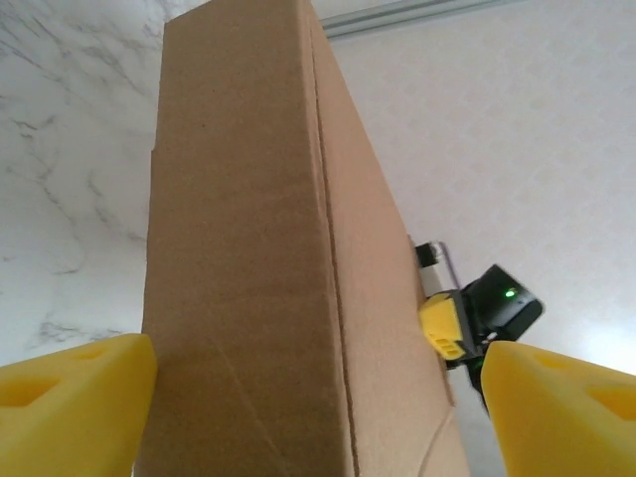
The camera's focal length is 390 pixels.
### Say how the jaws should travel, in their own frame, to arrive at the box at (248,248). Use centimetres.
Left: 1.7 cm; up: 2.5 cm; forward: 1.0 cm

